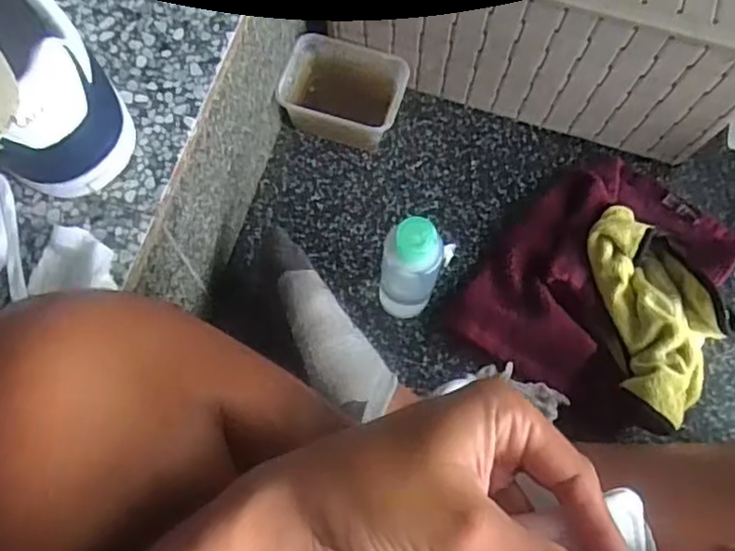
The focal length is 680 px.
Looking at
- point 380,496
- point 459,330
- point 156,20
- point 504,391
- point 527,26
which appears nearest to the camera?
point 380,496

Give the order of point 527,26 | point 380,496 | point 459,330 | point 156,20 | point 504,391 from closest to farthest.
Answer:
point 380,496, point 504,391, point 156,20, point 527,26, point 459,330

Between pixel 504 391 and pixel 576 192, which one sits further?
pixel 576 192

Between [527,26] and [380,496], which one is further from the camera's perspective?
[527,26]

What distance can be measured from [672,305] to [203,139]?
0.387 m

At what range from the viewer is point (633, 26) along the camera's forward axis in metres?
0.498

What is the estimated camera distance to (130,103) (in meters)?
0.450

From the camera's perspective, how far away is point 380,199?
0.628 meters

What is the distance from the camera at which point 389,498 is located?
9.57 inches

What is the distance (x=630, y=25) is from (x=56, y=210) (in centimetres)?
41.7

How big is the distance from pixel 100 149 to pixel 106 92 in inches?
1.32

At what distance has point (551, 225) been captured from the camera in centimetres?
60.9

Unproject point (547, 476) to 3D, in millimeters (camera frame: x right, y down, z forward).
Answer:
(70, 78, 266)

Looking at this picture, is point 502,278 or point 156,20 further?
point 502,278

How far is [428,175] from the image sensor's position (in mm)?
639

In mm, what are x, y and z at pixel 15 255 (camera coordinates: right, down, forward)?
(-214, -12, 415)

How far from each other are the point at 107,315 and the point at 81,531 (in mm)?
100

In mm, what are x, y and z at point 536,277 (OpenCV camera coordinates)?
(144, 2, 581)

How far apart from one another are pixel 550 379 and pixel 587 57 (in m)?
0.261

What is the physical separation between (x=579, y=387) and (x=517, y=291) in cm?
9.3

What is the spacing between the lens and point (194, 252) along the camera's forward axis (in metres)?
0.513

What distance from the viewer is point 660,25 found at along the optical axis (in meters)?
0.491

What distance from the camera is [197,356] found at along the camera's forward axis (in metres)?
0.338
